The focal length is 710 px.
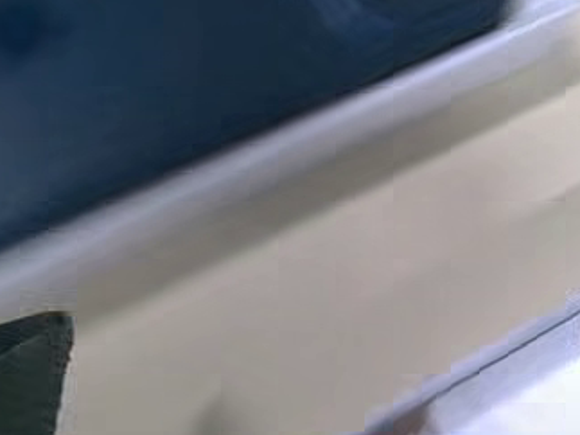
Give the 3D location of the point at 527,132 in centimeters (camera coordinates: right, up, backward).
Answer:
(6.0, 2.1, -18.4)

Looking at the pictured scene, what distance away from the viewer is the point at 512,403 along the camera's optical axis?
15.7 centimetres

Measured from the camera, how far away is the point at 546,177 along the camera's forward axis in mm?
180

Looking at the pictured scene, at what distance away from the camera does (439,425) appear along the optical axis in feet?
0.500

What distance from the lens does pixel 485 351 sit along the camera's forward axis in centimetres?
16.1

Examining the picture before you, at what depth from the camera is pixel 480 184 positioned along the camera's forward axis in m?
0.177

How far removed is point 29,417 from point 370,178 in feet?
0.356

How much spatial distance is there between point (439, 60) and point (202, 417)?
100 mm

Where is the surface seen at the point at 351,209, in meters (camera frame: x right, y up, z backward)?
(0.014, 0.002, -0.169)

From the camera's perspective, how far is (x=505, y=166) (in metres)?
0.179

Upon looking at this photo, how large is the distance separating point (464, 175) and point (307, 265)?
46mm

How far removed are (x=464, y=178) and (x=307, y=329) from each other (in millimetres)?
55

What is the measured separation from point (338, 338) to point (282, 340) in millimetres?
13

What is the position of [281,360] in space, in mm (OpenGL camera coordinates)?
(-2, -31, -153)

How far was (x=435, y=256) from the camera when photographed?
16.8cm

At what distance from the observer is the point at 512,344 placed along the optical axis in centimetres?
16.3

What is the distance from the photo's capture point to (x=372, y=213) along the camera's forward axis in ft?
0.555
